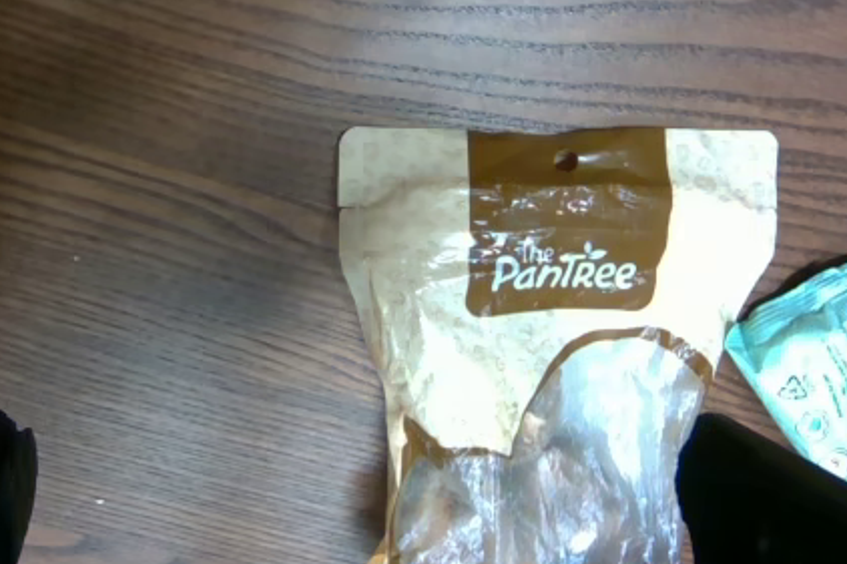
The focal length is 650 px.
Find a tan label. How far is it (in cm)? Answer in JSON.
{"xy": [569, 189], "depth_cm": 21.5}
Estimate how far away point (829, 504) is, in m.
0.066
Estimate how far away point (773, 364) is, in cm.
23.2
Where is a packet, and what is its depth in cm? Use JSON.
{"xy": [556, 255], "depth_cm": 21.7}
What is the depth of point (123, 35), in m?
0.215
